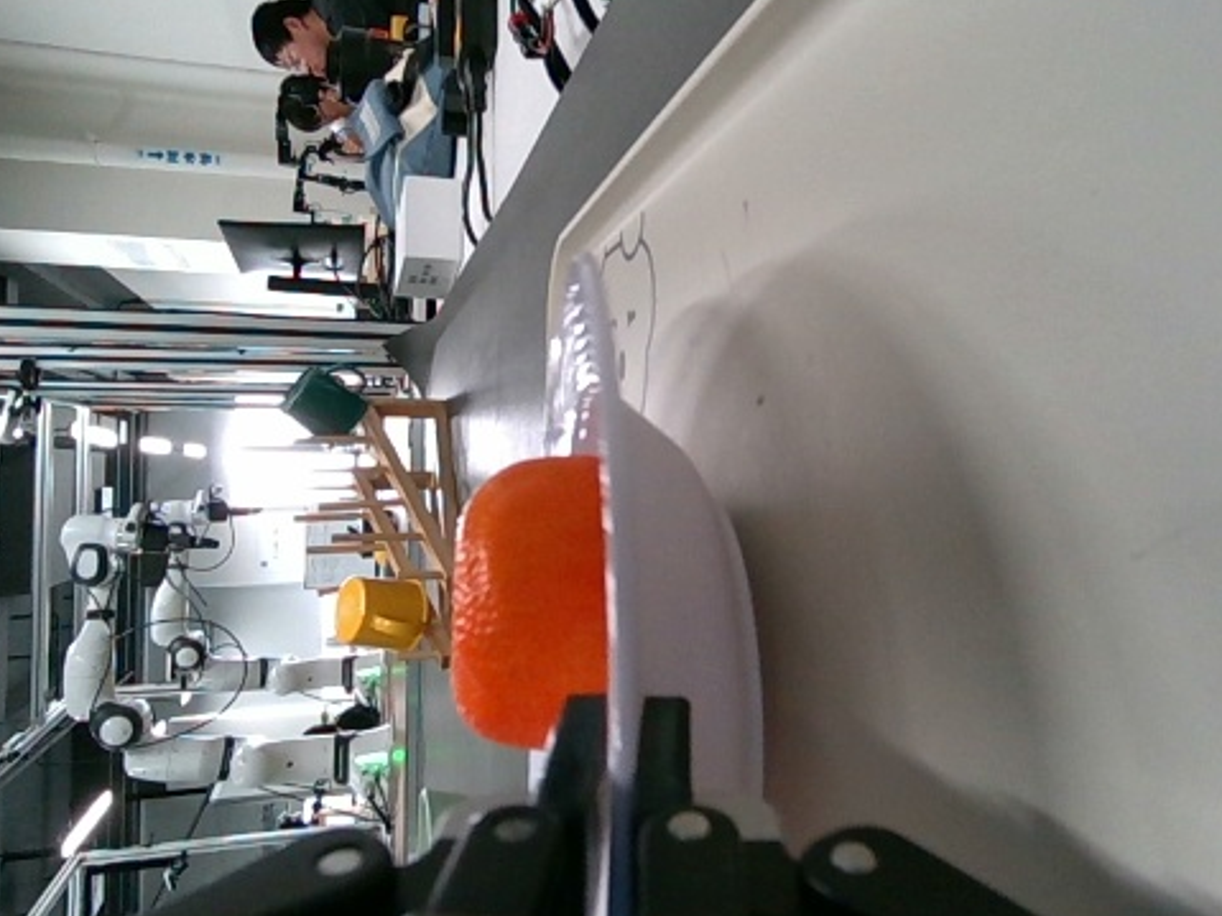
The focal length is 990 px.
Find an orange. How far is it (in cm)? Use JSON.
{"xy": [526, 580], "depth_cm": 20.3}
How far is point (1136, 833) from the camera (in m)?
0.116
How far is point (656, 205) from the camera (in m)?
0.318
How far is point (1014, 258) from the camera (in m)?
0.142
